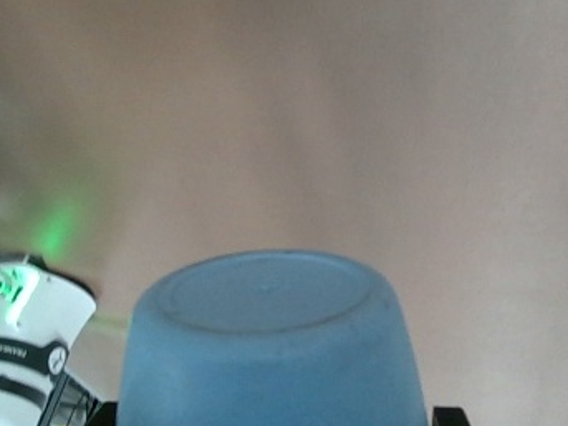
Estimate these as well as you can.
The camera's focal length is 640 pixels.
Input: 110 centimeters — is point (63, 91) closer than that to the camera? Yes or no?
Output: yes
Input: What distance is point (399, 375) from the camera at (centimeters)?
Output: about 13.6 centimeters
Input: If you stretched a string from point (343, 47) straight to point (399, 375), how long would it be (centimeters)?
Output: about 41.9 centimeters
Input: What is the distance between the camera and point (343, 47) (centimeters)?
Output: about 51.9 centimeters
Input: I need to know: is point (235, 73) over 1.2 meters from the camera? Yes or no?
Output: no
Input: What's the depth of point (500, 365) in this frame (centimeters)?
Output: about 95.0 centimeters
